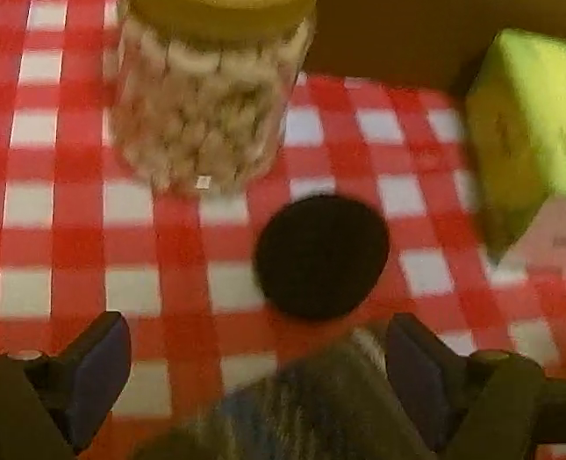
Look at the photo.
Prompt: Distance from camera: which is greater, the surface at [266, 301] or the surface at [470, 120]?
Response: surface at [470, 120]

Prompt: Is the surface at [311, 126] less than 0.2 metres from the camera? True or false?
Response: False.

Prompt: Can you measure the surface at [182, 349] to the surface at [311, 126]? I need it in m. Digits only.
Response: 0.173

